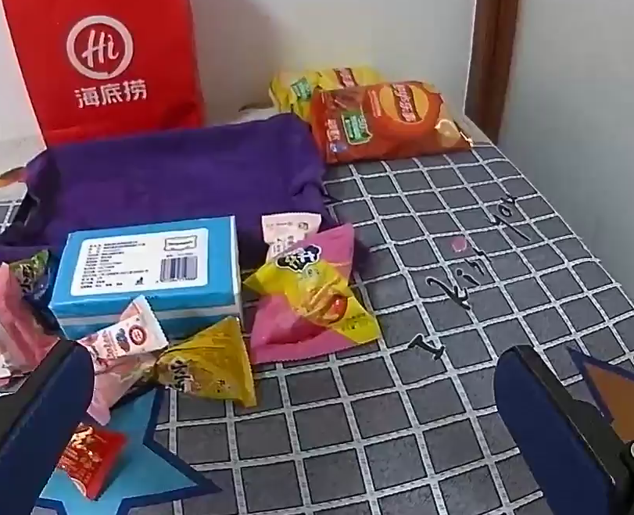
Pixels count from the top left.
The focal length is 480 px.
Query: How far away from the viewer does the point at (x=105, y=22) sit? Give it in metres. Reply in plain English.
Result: From where the picture was taken, the point at (x=105, y=22) is about 0.473 m away.
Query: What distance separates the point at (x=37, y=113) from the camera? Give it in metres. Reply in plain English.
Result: The range from the camera to the point at (x=37, y=113) is 0.537 m.
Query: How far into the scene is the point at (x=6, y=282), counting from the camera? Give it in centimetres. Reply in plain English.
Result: The depth of the point at (x=6, y=282) is 35.2 cm.
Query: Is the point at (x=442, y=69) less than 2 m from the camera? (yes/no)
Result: Yes.
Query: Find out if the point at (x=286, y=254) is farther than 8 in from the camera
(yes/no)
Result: Yes.
